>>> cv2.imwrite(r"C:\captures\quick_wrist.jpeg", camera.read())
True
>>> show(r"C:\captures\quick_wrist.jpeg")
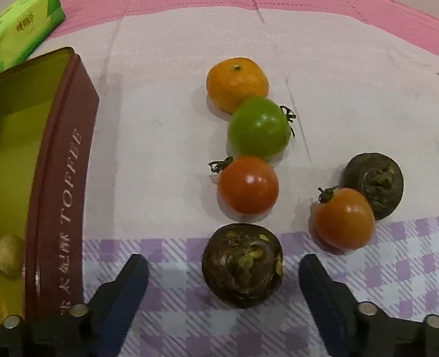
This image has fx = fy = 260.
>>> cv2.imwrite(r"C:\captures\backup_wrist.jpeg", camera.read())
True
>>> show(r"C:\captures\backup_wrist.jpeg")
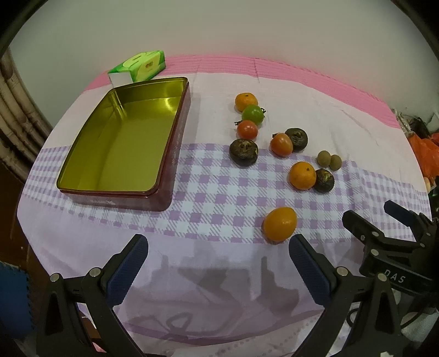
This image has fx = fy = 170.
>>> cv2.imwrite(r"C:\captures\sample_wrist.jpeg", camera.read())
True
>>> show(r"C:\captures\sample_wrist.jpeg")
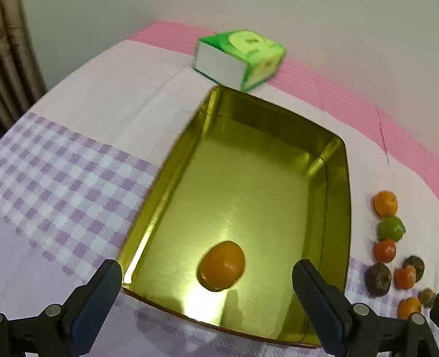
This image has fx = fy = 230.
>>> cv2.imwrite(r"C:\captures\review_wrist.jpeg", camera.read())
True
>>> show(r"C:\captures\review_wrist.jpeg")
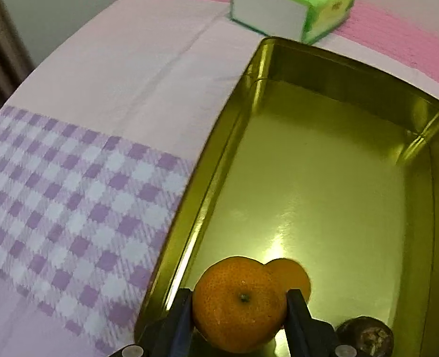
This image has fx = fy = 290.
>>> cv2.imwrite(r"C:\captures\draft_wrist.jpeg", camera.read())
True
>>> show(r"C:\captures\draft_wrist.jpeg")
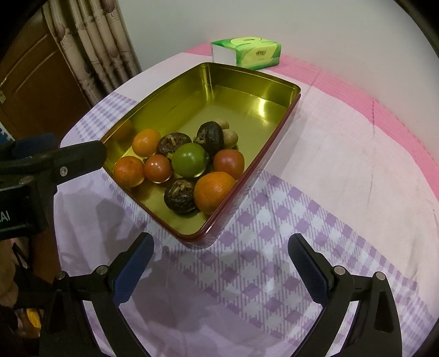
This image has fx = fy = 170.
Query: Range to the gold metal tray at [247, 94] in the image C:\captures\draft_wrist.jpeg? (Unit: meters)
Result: 0.252
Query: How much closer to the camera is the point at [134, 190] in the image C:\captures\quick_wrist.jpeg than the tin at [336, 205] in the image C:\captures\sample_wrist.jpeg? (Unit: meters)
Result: 0.081
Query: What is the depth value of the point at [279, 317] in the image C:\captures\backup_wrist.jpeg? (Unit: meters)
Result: 0.145
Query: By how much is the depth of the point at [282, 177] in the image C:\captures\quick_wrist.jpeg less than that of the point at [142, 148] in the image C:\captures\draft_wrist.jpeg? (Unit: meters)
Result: 0.034
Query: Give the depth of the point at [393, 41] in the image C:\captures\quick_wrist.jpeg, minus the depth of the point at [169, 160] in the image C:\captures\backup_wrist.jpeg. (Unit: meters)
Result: 0.042
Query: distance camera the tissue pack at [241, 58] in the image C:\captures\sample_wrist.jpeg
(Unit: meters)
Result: 0.292
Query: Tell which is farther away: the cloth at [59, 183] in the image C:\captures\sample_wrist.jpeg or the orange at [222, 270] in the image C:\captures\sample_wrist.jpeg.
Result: cloth
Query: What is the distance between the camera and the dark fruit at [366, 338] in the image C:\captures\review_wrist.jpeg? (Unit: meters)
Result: 0.129
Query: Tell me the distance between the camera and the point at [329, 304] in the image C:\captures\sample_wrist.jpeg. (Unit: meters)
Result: 0.068
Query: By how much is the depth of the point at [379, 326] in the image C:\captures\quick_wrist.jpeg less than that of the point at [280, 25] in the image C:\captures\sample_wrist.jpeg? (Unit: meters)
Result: 0.348
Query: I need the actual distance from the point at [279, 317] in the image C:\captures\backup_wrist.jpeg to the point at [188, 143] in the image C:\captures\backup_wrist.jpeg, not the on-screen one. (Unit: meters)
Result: 0.270
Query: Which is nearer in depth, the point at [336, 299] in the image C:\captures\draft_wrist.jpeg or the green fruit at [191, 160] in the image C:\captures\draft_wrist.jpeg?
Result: point at [336, 299] in the image C:\captures\draft_wrist.jpeg
